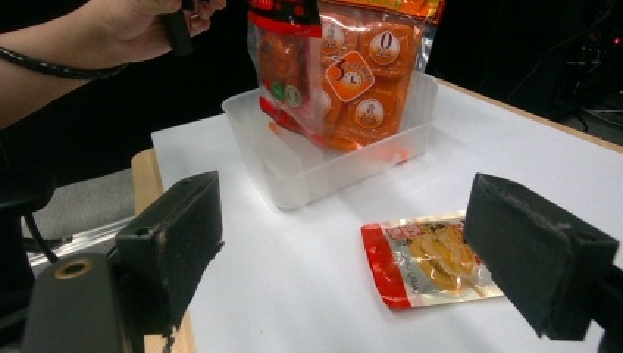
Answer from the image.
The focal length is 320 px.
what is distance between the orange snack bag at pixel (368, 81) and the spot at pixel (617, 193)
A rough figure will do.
~0.29 meters.
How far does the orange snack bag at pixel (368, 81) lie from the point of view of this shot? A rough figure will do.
~0.39 meters.
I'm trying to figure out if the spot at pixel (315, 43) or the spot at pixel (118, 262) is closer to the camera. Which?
The spot at pixel (118, 262).
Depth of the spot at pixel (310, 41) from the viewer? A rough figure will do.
~0.24 meters.
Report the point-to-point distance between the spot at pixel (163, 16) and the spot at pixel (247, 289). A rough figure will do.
~0.28 meters.
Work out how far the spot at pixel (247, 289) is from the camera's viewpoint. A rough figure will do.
~0.28 meters.
